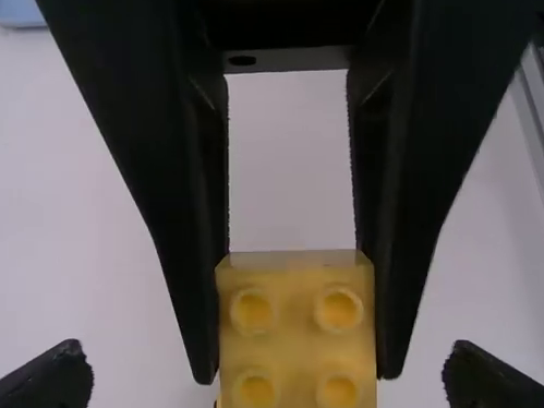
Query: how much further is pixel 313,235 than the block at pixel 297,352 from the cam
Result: 10.3 in
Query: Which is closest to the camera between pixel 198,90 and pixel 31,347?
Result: pixel 198,90
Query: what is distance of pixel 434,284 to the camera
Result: 12.8 in
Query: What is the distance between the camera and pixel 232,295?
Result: 3.3 in
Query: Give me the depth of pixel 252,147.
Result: 14.9 in
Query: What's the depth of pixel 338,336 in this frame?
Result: 3.3 in
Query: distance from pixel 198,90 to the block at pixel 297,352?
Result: 2.1 in
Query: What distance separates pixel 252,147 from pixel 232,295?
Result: 11.9 in
